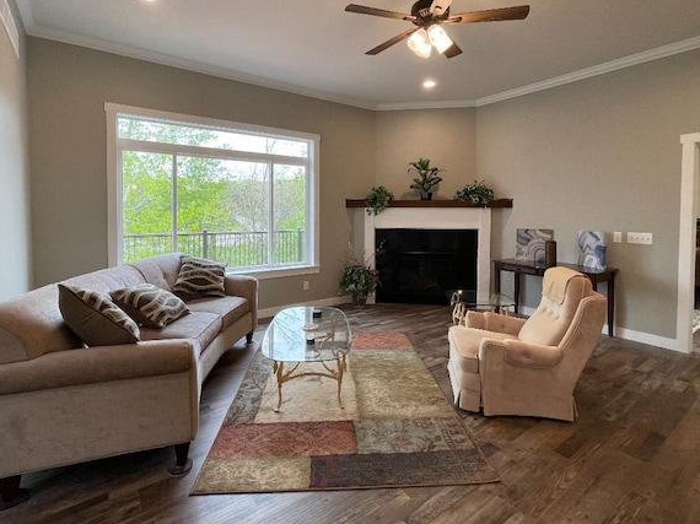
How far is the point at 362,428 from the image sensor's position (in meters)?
2.53

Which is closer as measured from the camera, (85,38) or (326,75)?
(85,38)

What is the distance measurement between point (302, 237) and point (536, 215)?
10.4 ft

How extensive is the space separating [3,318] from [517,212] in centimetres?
550

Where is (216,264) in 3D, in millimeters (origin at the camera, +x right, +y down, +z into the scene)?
(-1393, 26, 4245)

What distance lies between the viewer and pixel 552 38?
12.6ft

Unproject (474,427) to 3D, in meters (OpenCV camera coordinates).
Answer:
(0.79, 1.05, 2.59)

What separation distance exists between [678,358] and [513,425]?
243 centimetres

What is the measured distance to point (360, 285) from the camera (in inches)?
233

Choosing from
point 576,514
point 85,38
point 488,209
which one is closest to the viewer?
point 576,514

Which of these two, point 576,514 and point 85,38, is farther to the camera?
point 85,38

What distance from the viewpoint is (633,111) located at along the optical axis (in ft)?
14.3

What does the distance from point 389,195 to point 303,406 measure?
12.7 feet

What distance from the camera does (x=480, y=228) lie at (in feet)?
19.2

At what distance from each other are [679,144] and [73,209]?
236 inches

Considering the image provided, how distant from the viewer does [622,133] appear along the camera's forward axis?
4467 millimetres

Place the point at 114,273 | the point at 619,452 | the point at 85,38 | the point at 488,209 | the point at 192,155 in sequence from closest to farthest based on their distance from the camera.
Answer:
the point at 619,452, the point at 114,273, the point at 85,38, the point at 192,155, the point at 488,209

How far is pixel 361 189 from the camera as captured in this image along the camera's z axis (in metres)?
6.23

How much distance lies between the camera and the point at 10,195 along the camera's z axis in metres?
2.76

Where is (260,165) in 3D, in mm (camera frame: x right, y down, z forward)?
(-1176, -1279, 5362)

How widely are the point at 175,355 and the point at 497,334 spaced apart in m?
2.39

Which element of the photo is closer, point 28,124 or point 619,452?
point 619,452

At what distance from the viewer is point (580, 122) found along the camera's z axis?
4.84 meters
